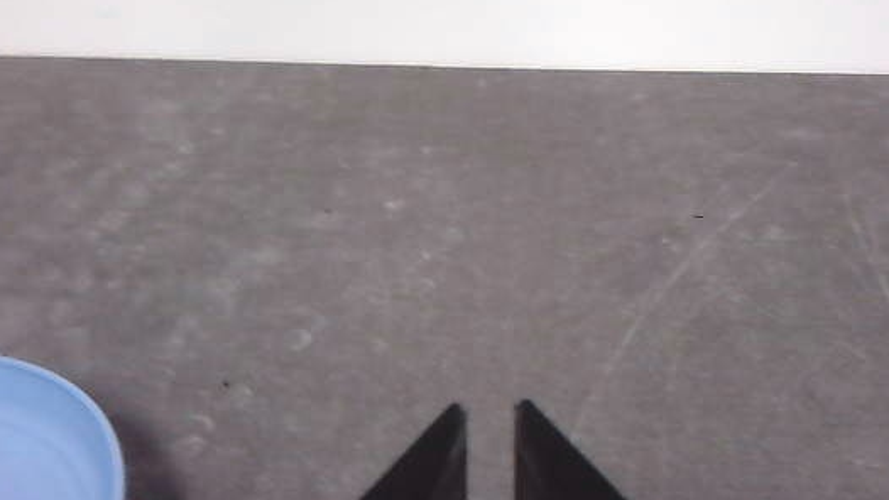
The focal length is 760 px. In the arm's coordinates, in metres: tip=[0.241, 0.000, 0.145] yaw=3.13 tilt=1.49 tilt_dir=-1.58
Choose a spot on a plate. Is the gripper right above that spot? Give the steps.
Plate: pixel (9, 492)
Where the gripper would land: below the image
Gap right in the image ~ -0.172 m
Gap up in the image ~ 0.105 m
Image right, in the arm's axes = (cos(yaw), sin(yaw)) = (cos(3.13), sin(3.13)) = (-1.000, 0.012)
Image up, in the arm's axes = (-sin(yaw), cos(yaw)) = (-0.012, -1.000)
Move = gap right * image right + gap up * image up = -0.172 * (-1.000, 0.012) + 0.105 * (-0.012, -1.000) = (0.171, -0.107) m
Goal = tip + move = (0.241, 0.000) + (0.171, -0.107) = (0.412, -0.107) m
Distance to move = sqrt(0.171**2 + (-0.107)**2) = 0.202 m
Lined up (within 0.02 m)? 0.202 >= 0.02, so no
